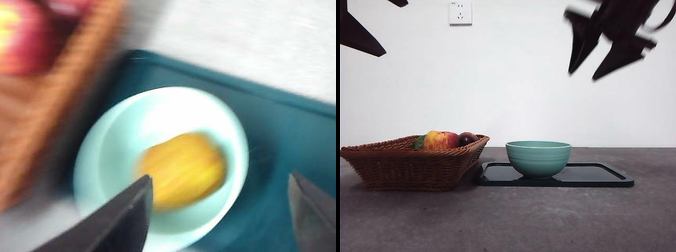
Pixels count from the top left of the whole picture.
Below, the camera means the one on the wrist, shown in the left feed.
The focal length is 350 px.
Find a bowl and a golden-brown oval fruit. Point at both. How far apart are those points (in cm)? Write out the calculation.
Bowl: at (115, 148), depth ≈ 28.4 cm
Golden-brown oval fruit: at (181, 169), depth ≈ 26.0 cm
Difference in the image plane ≈ 5.7 cm
Depth difference = 28.4 - 26.0 = 2.4 cm
Straight-line distance = √(difference in the image plane² + depth difference²) = √(5.7² + 2.4²) = 6.2 cm
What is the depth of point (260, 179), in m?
0.295
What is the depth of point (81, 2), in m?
0.322
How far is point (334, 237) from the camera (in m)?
0.083
